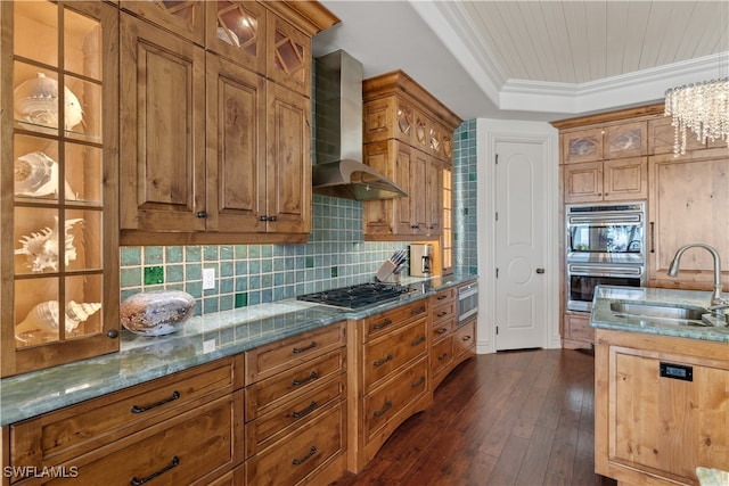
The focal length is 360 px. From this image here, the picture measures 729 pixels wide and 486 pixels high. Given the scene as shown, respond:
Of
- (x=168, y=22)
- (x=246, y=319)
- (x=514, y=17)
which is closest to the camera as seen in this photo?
(x=168, y=22)

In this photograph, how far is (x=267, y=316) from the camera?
6.35 feet

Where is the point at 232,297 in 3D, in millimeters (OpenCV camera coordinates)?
(-773, 321, 2117)

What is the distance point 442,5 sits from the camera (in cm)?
237

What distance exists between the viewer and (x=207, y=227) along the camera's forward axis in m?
1.62

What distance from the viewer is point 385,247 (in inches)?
142

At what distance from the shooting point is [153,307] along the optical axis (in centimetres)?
147

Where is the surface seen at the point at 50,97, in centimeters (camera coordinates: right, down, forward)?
(-102, -48, 118)

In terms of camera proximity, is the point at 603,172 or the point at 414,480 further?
the point at 603,172

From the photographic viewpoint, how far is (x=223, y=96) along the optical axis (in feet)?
5.50

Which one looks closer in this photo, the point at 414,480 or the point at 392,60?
the point at 414,480

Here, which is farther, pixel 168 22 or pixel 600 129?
pixel 600 129

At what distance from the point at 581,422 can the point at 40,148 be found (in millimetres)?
3437

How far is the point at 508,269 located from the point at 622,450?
2.64 metres

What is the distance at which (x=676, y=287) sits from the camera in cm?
383

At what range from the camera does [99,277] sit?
1.28 m

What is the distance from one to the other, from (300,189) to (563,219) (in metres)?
3.57

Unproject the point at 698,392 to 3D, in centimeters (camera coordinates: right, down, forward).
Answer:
(156, 70, 169)

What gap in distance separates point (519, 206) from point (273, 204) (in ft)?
11.1

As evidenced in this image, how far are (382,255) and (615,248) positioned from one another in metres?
2.72

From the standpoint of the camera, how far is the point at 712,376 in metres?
1.66

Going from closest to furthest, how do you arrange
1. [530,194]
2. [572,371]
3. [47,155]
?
[47,155] → [572,371] → [530,194]

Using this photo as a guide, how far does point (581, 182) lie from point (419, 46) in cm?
285
